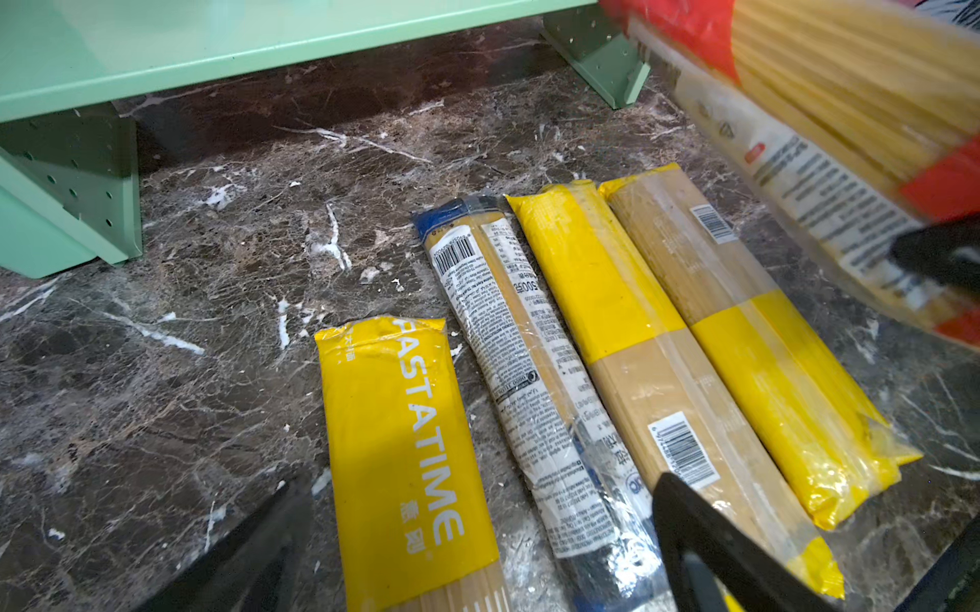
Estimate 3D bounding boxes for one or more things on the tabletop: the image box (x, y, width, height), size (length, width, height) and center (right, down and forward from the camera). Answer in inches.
- yellow pasta package: [600, 164, 321, 365]; [10.2, 2.9, 1.2]; [7.2, 0.1, 10.8] in

